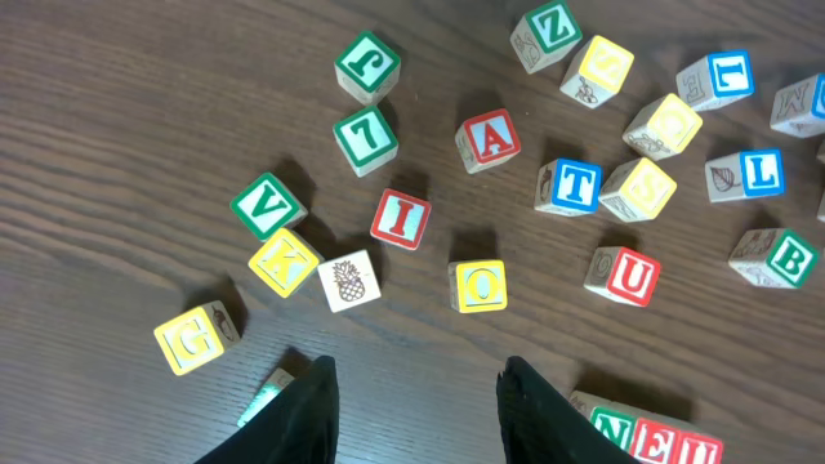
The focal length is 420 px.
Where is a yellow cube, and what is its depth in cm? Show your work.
Pixel: (637, 191)
Edge pixels: (617, 216), (658, 166)
Apparent size = sqrt((658 - 617)^2 + (216 - 166)^2) = 65 px
True size: about 4.0 cm
Depth = focal length * true size / apparent size = 420 * 4.0 / 65 = 25.8 cm
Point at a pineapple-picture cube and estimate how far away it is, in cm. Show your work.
Pixel: (348, 275)
Edge pixels: (324, 289), (374, 272)
Apparent size = sqrt((374 - 324)^2 + (289 - 272)^2) = 53 px
True size: about 3.1 cm
Depth = focal length * true size / apparent size = 420 * 3.1 / 53 = 24.6 cm
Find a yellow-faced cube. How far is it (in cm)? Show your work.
Pixel: (285, 262)
Edge pixels: (266, 283), (304, 241)
Apparent size = sqrt((304 - 266)^2 + (283 - 241)^2) = 57 px
True size: about 3.2 cm
Depth = focal length * true size / apparent size = 420 * 3.2 / 57 = 23.6 cm
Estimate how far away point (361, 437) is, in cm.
27.1
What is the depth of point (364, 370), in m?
0.273
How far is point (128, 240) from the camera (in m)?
0.263
